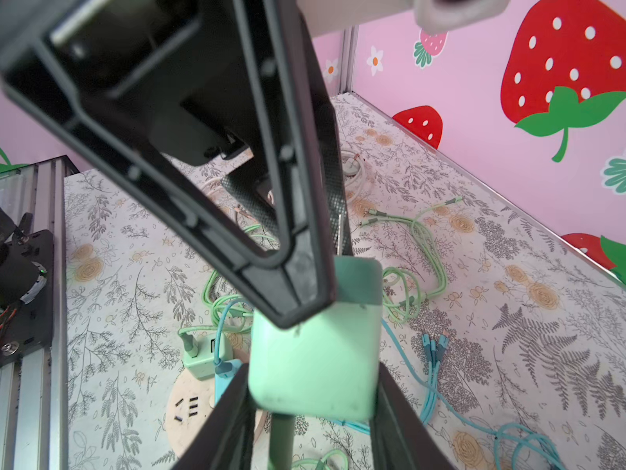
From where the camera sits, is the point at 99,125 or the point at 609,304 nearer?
the point at 99,125

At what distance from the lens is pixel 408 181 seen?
0.53m

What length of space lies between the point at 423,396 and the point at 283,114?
13.68 inches

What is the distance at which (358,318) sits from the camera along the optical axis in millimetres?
80

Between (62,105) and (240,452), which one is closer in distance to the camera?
(62,105)

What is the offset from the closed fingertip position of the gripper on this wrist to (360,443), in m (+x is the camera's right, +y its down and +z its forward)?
(0.051, 0.156, 0.186)

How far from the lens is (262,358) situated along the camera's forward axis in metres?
0.08

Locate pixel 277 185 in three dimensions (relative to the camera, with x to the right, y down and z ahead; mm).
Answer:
(-8, -10, 57)

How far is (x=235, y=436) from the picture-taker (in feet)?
0.23

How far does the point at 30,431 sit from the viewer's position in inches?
11.12

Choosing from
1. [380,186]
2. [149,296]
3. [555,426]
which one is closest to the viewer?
[555,426]

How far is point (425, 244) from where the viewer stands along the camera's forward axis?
432 millimetres

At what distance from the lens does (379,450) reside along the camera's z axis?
0.272 feet

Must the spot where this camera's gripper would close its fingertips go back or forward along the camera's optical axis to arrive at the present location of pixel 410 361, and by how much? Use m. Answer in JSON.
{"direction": "forward", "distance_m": 0.234}

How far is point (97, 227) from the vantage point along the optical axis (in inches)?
17.68

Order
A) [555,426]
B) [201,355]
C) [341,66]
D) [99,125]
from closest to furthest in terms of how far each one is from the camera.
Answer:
[99,125] < [201,355] < [555,426] < [341,66]

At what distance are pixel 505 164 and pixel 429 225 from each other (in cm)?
20.7

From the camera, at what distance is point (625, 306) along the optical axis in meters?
0.38

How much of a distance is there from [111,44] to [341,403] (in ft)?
0.34

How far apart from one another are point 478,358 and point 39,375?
53.2cm

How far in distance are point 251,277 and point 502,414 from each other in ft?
1.22

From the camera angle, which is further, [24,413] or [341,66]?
[341,66]

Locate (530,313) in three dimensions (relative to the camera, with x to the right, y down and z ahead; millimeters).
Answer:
(303, 101, 368)

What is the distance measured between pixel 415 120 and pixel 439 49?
5.71 inches

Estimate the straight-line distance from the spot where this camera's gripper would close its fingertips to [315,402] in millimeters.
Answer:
17

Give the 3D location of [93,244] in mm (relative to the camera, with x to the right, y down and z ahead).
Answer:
(-356, 15, 427)

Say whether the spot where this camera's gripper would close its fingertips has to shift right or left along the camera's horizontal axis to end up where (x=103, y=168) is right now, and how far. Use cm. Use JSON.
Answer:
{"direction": "left", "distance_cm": 4.5}
